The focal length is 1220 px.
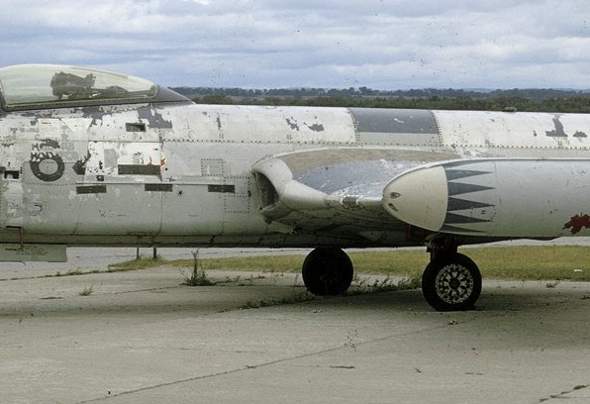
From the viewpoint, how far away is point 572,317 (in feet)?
43.7

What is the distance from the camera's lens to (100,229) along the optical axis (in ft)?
46.5

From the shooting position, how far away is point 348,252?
2131 cm

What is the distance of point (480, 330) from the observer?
1249 centimetres

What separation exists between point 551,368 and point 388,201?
267 cm

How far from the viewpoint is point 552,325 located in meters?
12.7

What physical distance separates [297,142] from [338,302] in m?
2.06

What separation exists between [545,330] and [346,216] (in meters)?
2.60

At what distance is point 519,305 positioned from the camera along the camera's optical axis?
14.6m

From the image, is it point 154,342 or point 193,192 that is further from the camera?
point 193,192

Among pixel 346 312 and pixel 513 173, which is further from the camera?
pixel 346 312

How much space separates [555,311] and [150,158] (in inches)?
197

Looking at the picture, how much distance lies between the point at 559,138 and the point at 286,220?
3917 millimetres

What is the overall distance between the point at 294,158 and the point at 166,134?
1537mm

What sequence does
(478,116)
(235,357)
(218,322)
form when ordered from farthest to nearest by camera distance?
(478,116), (218,322), (235,357)

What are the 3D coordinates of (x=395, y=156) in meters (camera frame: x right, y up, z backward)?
(1.24, 0.55, -14.94)

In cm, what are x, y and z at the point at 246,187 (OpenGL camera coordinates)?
(-56, 17, -1453)

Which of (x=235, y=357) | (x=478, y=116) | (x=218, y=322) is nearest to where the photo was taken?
(x=235, y=357)

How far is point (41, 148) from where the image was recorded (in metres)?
14.0

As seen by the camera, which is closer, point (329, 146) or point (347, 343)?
point (347, 343)

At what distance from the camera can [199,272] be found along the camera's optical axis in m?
18.4

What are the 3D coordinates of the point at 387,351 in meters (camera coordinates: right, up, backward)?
(0.85, -1.35, -11.14)

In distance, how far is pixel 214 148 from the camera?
14.6 meters
